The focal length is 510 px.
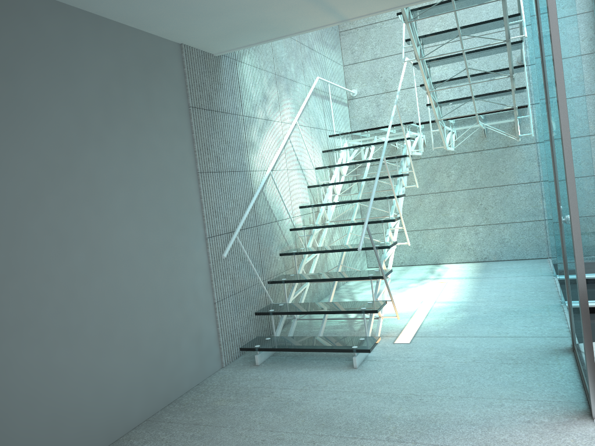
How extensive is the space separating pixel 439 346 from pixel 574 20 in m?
2.38

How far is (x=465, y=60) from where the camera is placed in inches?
159

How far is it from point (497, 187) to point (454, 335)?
2.75 meters

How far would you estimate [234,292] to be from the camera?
3.39m

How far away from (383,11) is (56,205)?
2.05 meters

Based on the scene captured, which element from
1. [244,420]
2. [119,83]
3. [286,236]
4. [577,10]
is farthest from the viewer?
[286,236]

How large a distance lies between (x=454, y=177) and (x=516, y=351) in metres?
3.10

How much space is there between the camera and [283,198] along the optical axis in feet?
13.8

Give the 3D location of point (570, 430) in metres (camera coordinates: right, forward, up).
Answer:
(1.04, 1.96, -0.85)

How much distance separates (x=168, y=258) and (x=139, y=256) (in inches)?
9.1

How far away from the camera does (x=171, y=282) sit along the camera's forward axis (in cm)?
282

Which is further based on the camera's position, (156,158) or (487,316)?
(487,316)

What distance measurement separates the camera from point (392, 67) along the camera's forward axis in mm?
5874

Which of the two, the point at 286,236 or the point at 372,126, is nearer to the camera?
the point at 286,236

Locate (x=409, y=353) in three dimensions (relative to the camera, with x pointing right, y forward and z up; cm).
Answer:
(66, 302, -87)

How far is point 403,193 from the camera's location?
446cm

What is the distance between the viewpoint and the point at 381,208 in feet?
19.8

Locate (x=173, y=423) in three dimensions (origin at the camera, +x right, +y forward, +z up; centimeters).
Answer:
(-59, 245, -104)

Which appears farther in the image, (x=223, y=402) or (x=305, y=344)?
(x=305, y=344)

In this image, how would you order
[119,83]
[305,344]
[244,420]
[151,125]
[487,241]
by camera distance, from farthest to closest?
[487,241] > [305,344] > [151,125] > [119,83] > [244,420]

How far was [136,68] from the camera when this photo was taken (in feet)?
8.97

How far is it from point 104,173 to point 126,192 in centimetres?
16

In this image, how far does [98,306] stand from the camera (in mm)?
2335
